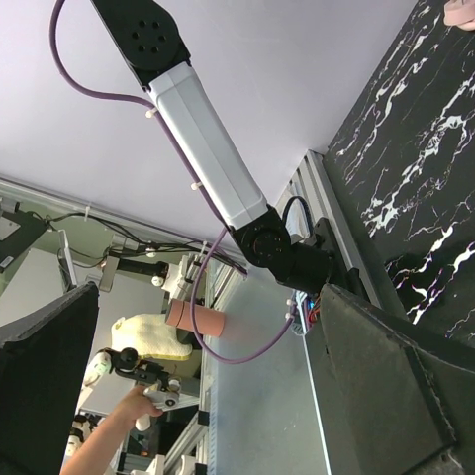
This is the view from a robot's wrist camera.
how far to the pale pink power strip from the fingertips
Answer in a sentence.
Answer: It measures 431 millimetres.
